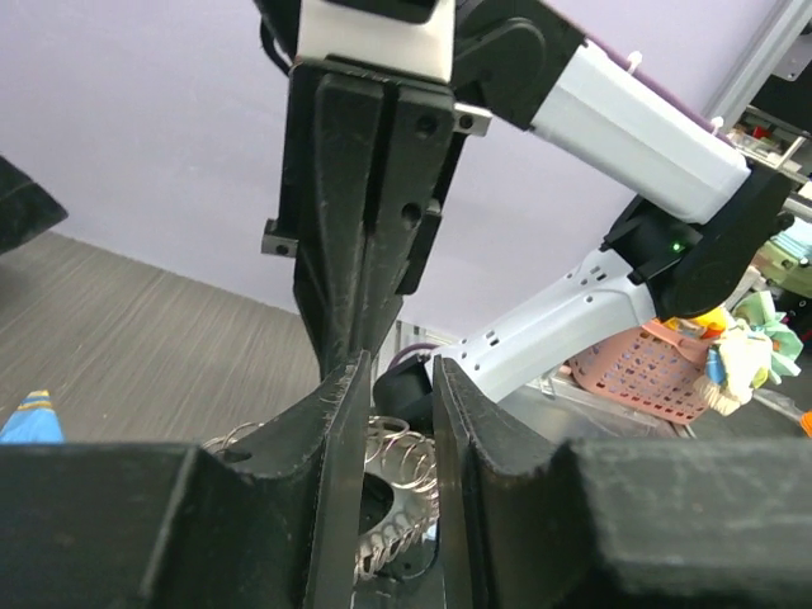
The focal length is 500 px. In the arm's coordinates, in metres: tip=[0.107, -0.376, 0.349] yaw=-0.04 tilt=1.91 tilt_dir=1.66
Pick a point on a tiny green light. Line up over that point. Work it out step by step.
Tiny green light: pixel (675, 245)
Going straight down, the gripper lands: below the image
Gap right in the image ≈ 0.217 m
Gap up in the image ≈ 0.233 m
Image right, in the arm's axes = (cos(yaw), sin(yaw)) = (cos(-0.04), sin(-0.04)) = (0.999, -0.040)
Image up, in the arm's axes = (-sin(yaw), cos(yaw)) = (0.040, 0.999)
Move = gap right × image right + gap up × image up = 0.217 × (0.999, -0.040) + 0.233 × (0.040, 0.999) = (0.226, 0.224) m
Target = tip + move = (0.107, -0.376) + (0.226, 0.224) = (0.333, -0.152) m
Distance to move = √(0.226² + 0.224²) = 0.318 m
Lined up before the move (within 0.02 m)? 0.318 ≥ 0.02, so no
